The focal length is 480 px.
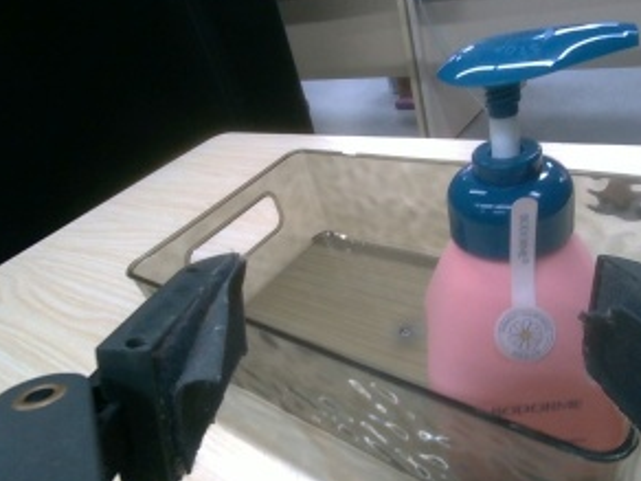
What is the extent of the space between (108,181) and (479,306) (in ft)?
3.951

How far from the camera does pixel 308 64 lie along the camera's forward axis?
192.9 centimetres

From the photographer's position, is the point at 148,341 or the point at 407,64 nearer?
the point at 148,341

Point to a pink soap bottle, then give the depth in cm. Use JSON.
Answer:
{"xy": [519, 323], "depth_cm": 13.8}

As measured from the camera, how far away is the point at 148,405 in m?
0.068

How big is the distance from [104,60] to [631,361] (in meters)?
1.294

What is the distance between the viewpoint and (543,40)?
0.375 feet

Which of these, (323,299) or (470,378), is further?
(323,299)

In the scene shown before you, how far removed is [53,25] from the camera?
41.74 inches

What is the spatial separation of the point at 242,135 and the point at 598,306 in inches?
24.58

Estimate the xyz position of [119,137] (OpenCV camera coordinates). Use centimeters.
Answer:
(-48.3, -25.1, 121.8)

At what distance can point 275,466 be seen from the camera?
0.239m

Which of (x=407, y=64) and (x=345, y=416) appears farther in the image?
(x=407, y=64)

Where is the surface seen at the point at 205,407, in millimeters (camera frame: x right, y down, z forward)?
(-18, 27, 79)

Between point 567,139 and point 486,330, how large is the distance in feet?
6.008

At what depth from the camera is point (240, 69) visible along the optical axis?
4.690 feet

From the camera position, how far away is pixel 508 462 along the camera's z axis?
0.498ft

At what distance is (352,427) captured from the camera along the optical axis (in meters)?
0.216

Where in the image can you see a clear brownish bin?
(345, 414)
